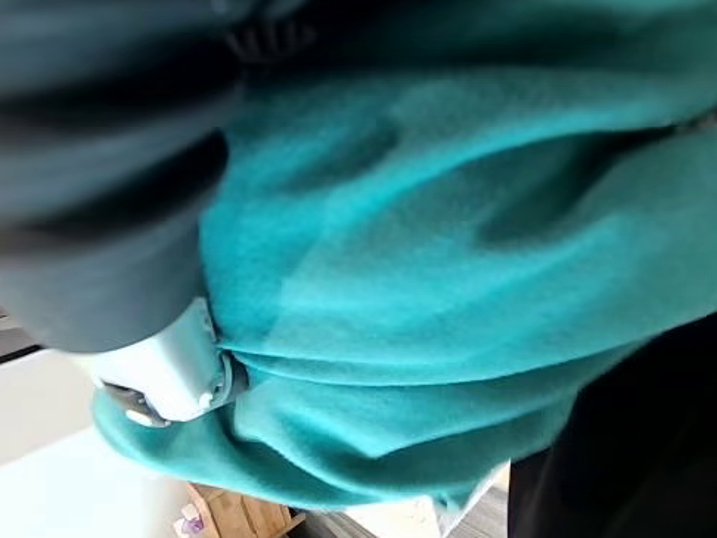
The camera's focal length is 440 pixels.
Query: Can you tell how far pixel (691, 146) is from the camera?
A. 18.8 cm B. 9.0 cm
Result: B. 9.0 cm
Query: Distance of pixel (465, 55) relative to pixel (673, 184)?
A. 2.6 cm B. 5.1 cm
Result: B. 5.1 cm
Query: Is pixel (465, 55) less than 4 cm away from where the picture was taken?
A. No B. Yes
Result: A. No
